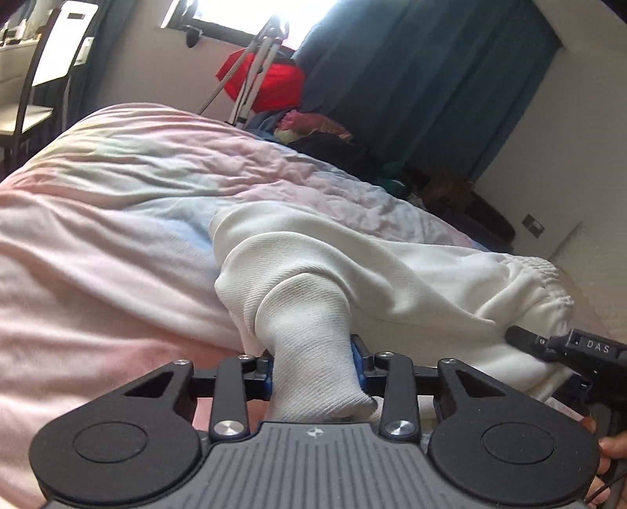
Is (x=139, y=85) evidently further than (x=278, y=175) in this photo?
Yes

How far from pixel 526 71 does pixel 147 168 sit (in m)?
2.424

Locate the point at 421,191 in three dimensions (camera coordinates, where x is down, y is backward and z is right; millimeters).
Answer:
(-565, -1858, 734)

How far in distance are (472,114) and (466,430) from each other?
215.0 cm

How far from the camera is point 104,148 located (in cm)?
31.0

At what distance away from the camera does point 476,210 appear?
1.761 metres

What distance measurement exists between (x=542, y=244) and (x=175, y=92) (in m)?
2.331

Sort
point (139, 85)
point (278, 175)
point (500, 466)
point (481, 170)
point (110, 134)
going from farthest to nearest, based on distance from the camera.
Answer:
point (481, 170), point (139, 85), point (278, 175), point (110, 134), point (500, 466)

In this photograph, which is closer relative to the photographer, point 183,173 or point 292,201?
point 183,173

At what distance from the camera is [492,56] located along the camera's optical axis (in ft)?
4.127

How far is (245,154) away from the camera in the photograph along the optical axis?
1.706ft

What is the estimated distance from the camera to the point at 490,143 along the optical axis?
1727 millimetres

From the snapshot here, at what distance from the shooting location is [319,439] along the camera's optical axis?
0.058 metres

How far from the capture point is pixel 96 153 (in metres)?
0.292

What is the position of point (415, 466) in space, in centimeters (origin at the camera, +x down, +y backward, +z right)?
(3.9, -4.7, 2.0)

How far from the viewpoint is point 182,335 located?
0.656 feet

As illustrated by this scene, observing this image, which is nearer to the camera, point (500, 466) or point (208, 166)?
point (500, 466)

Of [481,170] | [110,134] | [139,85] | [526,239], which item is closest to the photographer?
[110,134]

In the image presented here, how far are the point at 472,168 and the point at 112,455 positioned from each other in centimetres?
235.2

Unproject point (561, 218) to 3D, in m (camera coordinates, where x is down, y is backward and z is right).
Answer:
(-0.328, -1.258, 1.480)

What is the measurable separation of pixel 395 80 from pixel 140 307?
1.772 meters

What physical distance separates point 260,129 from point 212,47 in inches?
23.57

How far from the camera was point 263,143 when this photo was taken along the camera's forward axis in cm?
59.3
